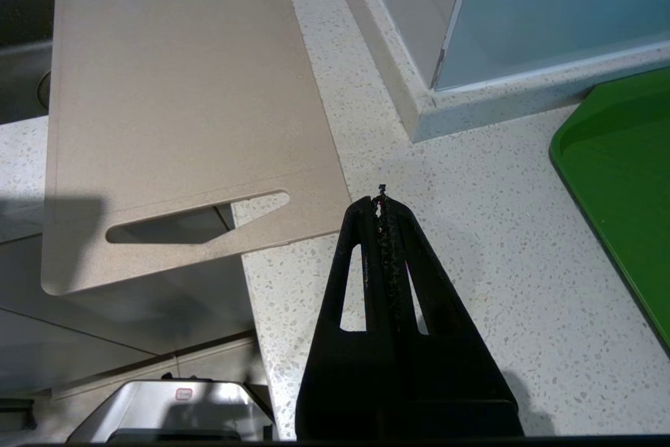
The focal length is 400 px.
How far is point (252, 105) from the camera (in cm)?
34.7
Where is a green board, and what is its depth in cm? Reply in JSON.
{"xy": [643, 146], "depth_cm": 35.4}
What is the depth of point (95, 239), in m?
0.307
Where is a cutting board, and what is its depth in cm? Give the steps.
Pixel: (190, 129)
Edges: (48, 147), (334, 147)
Size in the image = 334 - 48 = 286 px
Actual size ≈ 23.9 cm
Depth = focal length × actual size / size in the image = 400 × 23.9 / 286 = 33.4 cm
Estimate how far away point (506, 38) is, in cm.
29.6
